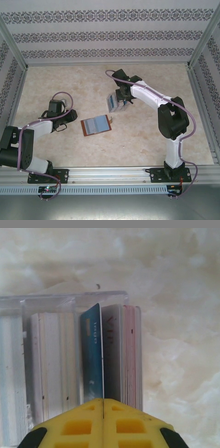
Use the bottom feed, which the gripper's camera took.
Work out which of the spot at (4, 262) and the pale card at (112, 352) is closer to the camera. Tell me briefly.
That's the pale card at (112, 352).
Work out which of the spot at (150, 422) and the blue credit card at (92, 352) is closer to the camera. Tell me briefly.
That's the spot at (150, 422).
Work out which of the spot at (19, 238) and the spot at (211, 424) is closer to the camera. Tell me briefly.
That's the spot at (19, 238).
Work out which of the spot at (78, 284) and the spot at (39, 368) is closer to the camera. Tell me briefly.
That's the spot at (39, 368).
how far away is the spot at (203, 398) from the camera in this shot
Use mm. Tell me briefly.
About 191 mm.
